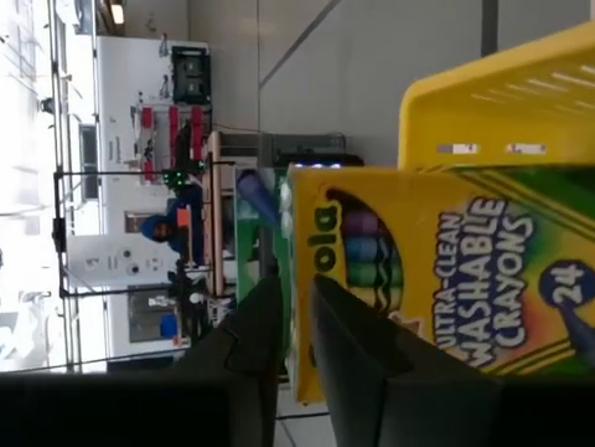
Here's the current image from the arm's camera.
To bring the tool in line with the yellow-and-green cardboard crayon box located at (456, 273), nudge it right.
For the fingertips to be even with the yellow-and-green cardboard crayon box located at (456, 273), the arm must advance 1.4cm.
